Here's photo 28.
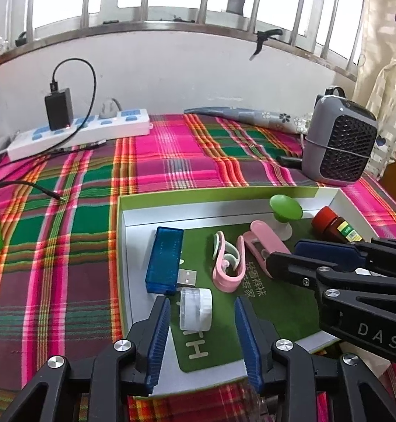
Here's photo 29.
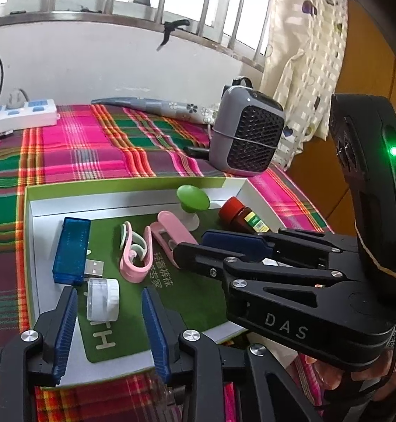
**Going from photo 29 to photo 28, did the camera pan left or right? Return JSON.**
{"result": "left"}

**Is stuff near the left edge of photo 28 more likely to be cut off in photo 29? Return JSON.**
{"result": "yes"}

